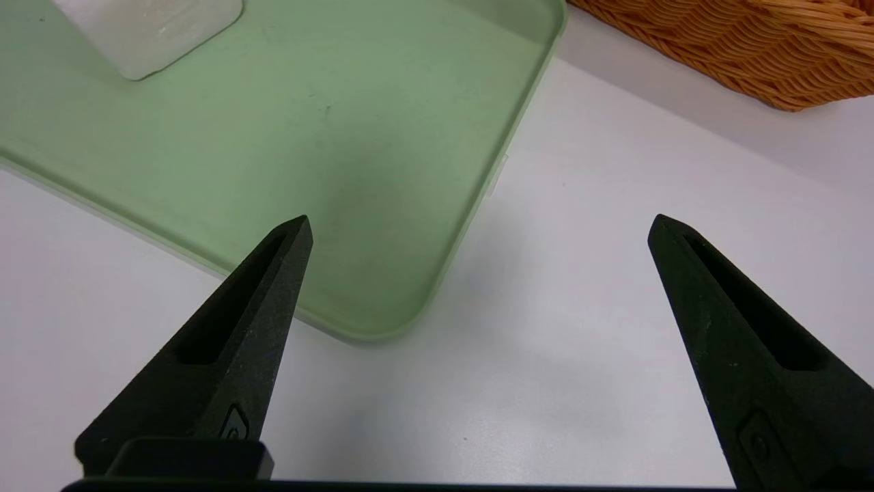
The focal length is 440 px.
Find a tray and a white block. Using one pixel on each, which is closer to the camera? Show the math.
Tray: pixel (335, 115), depth ≈ 26.7 cm
White block: pixel (144, 31), depth ≈ 23.8 cm
Depths: 23.8 < 26.7
Closer to the camera: white block
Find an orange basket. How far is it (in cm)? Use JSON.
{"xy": [784, 48], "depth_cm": 24.7}
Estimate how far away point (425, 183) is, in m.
0.260
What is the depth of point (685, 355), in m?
0.246
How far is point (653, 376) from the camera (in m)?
0.242
